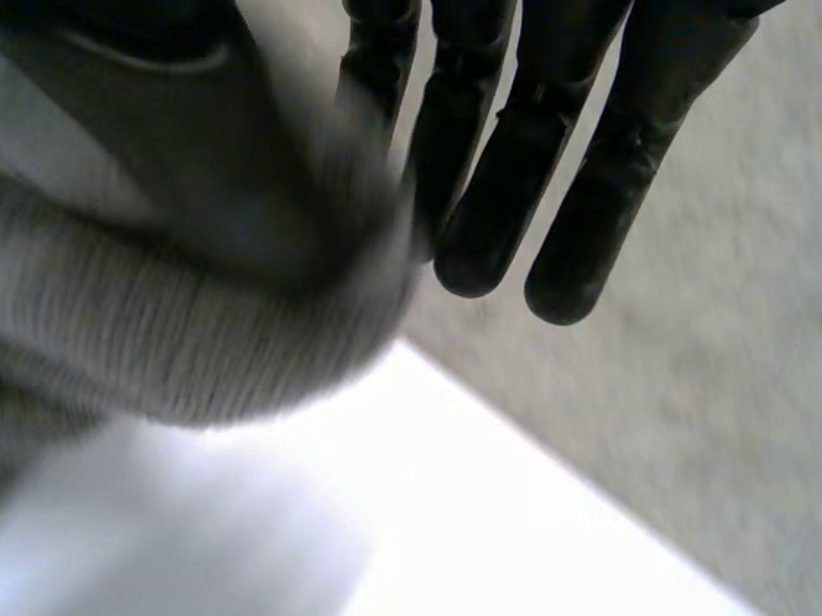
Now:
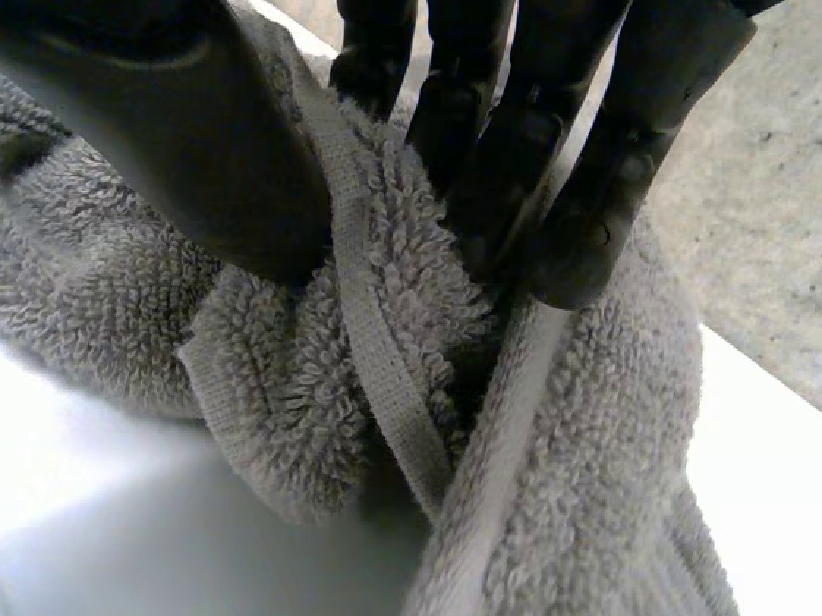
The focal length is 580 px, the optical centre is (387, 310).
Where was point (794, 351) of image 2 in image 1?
[468, 357]
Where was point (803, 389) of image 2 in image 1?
[476, 387]
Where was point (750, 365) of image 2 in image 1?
[435, 373]
